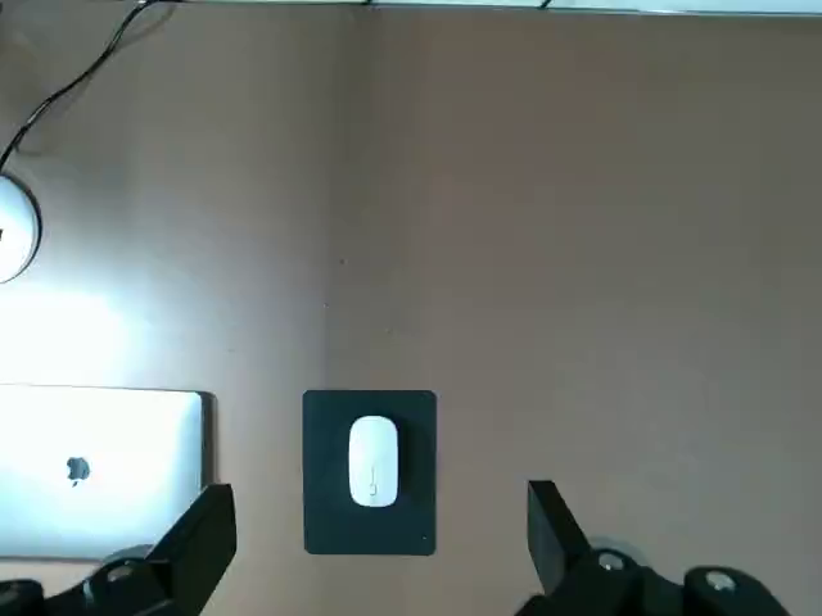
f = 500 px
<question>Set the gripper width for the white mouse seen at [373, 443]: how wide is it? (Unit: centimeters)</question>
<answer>5.7</answer>
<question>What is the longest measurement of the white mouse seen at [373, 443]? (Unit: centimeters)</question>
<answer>10.7</answer>
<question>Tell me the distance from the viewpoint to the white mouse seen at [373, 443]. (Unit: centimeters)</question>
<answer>57.3</answer>
